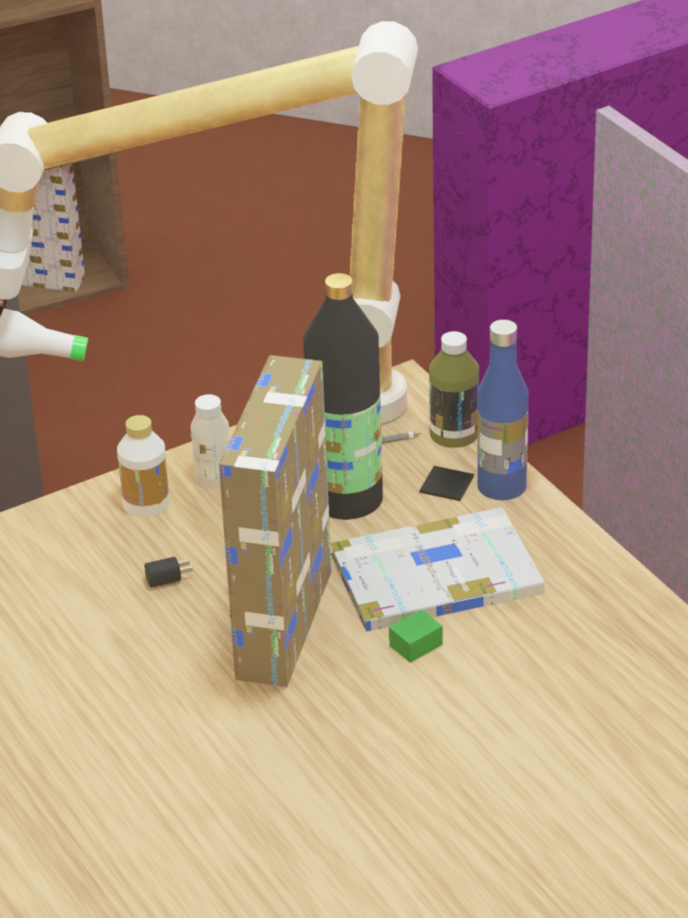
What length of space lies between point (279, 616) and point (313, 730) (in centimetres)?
12.9

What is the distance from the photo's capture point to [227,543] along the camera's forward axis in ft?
8.57

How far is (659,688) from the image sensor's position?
2698 mm

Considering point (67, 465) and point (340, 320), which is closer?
point (340, 320)

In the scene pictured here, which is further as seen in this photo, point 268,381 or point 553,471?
point 553,471

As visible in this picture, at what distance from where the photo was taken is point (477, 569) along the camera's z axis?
2.84 meters

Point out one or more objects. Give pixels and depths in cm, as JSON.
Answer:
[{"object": "bottle", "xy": [209, 440], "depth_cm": 296.3}, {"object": "tile", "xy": [446, 483], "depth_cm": 299.5}]

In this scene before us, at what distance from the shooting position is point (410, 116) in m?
5.44

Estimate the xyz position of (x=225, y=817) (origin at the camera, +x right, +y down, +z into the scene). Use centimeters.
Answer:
(-12.3, 37.1, 256.1)

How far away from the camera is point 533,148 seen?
4.16m

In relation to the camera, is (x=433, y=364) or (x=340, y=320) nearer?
(x=340, y=320)

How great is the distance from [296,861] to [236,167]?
305.7 centimetres

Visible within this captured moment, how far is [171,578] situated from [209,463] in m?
0.19

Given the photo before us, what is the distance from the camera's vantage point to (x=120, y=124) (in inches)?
114.56

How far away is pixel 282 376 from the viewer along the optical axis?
8.762 feet

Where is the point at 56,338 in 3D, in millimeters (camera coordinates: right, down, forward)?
(-365, -153, 3136)

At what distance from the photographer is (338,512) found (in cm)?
294.6

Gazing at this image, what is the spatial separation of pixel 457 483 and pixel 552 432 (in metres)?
1.58
